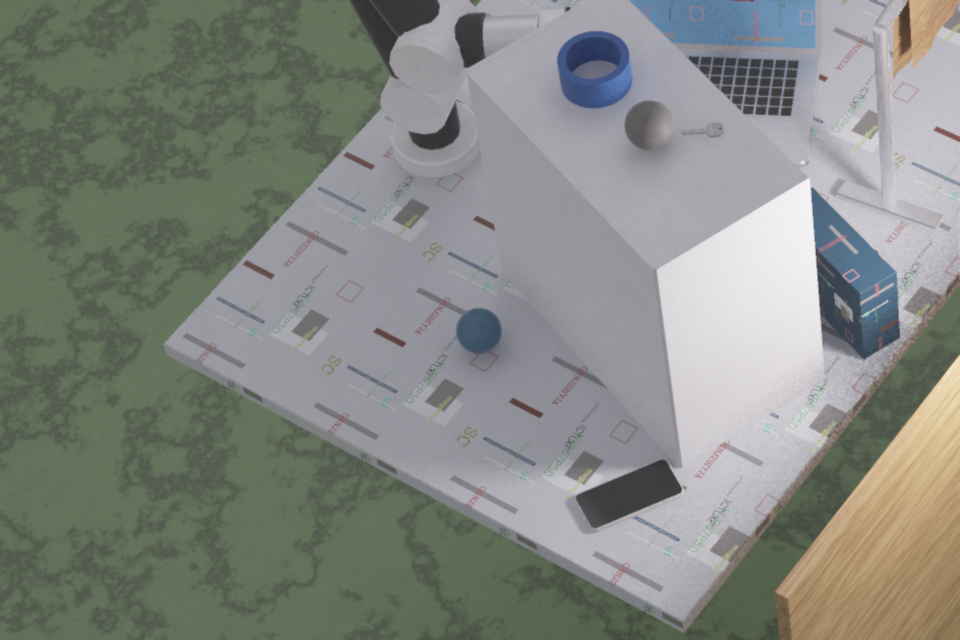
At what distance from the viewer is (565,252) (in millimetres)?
5076

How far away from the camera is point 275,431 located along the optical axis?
6150 mm

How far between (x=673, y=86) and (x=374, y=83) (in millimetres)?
1693

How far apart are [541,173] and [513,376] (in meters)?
0.40

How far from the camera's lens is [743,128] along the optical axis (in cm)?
492.2

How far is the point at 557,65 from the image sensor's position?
5033mm

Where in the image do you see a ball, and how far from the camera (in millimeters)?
(649, 125), 4868 millimeters

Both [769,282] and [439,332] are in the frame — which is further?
[439,332]

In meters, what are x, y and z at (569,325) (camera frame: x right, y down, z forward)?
(0.128, 0.008, 5.236)

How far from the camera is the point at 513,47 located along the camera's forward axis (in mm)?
5062

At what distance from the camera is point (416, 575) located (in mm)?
5934

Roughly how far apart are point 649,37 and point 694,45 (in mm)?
562

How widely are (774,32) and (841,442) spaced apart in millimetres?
783

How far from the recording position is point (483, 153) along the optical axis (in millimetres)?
5168

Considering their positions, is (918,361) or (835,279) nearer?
(835,279)

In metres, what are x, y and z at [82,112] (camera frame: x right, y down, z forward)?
(-0.720, -0.376, 6.653)

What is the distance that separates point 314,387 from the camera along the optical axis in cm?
529.9

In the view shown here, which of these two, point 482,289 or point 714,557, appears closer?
point 714,557

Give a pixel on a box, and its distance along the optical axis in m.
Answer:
(853, 283), 5.106 m
